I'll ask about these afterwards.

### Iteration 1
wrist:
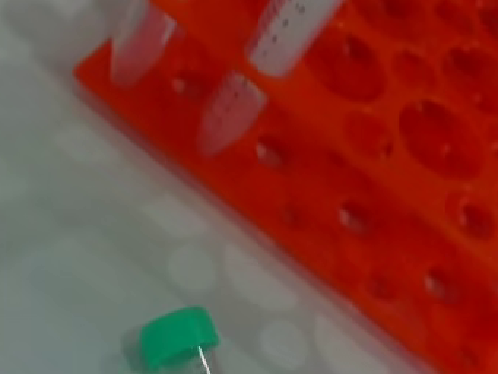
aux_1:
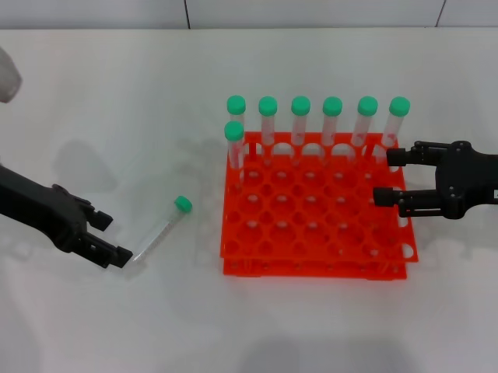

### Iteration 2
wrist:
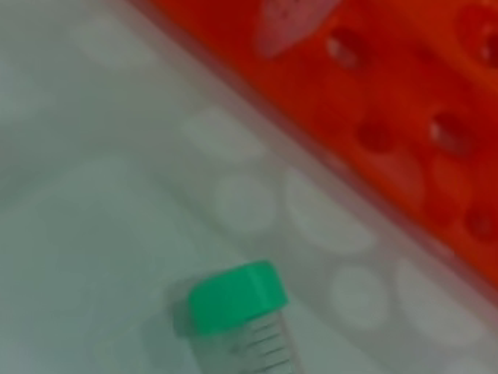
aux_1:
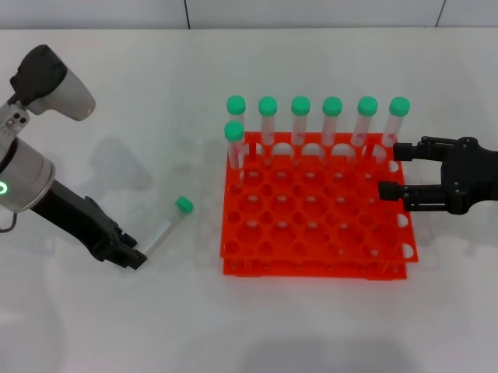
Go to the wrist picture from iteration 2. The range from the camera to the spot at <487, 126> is 9.8 inches.
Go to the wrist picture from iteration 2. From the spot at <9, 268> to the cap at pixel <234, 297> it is 1.9 inches.
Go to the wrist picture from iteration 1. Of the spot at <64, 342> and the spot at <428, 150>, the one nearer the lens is the spot at <64, 342>.
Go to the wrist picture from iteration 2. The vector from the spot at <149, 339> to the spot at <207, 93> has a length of 2.6 inches.
